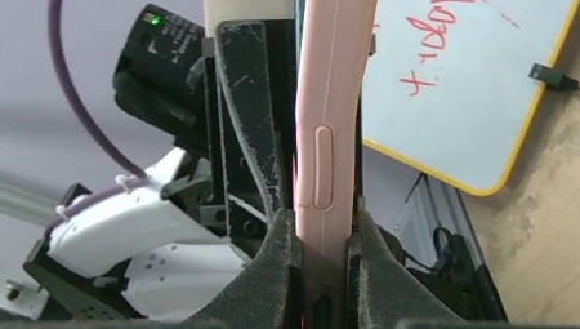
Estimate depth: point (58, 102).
about 78.2 cm
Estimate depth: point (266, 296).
about 8.8 cm
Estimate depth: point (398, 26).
about 56.1 cm
